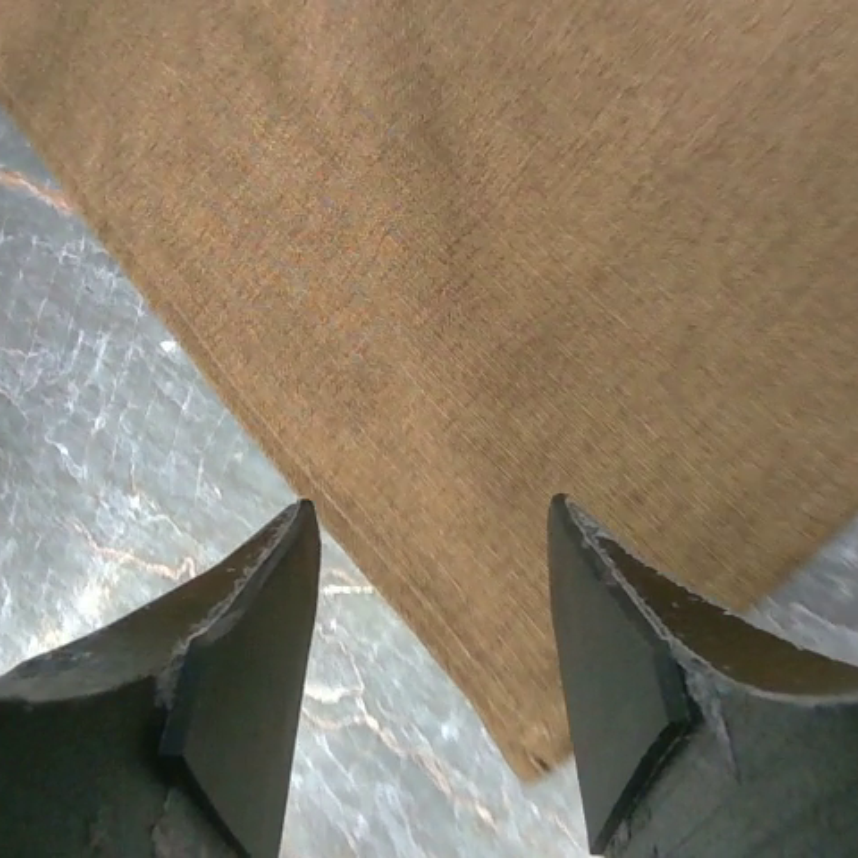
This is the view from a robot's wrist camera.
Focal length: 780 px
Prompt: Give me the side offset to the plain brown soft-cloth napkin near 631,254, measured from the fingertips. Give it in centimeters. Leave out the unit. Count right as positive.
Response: +5

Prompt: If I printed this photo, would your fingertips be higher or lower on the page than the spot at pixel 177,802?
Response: higher

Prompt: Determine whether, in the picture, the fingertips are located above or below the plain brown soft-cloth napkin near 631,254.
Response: below

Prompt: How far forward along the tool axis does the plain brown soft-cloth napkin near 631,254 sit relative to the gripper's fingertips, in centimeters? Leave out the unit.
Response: 9

